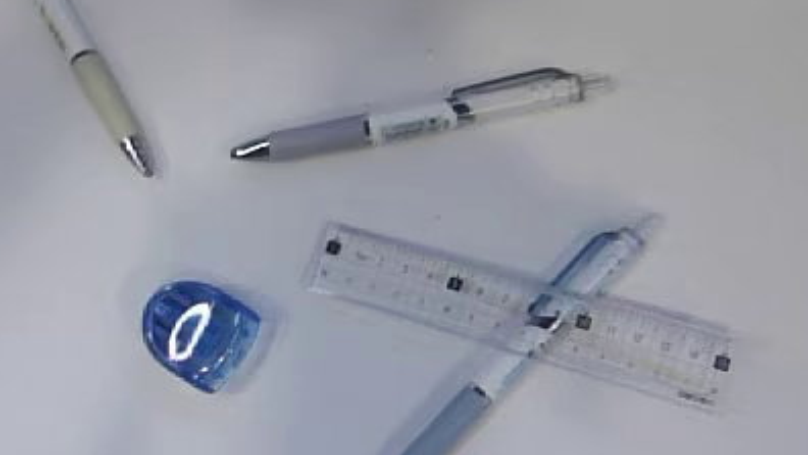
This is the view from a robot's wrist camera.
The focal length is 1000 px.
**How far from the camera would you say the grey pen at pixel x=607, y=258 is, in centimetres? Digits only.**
37

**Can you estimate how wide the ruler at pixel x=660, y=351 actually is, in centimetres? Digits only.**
3

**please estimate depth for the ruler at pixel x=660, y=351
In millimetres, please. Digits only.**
369

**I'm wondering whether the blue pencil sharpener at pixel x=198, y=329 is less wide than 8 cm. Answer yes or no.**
yes

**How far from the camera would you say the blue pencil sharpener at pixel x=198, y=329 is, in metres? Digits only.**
0.37

